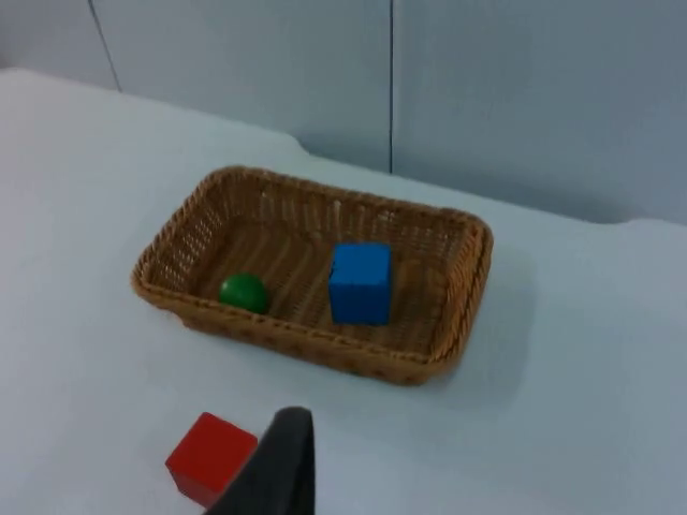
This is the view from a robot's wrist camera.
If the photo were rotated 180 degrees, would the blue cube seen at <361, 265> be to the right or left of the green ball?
Left
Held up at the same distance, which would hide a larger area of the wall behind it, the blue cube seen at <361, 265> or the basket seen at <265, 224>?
The basket
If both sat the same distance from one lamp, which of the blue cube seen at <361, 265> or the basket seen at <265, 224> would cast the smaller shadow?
The blue cube
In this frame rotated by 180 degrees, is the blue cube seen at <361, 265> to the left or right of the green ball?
Left
